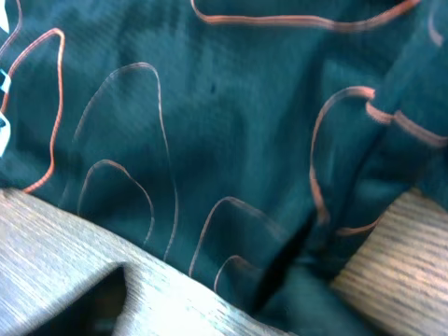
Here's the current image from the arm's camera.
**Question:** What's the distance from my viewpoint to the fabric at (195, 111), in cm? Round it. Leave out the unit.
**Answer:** 11

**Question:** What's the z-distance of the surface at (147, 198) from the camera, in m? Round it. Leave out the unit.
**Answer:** 0.13

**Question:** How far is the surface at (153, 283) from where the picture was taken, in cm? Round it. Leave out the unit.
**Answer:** 14

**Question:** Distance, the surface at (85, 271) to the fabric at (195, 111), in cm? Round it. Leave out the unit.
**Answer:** 10

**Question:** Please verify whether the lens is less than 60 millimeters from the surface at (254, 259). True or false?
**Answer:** False

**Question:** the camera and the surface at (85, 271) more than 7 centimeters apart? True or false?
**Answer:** True

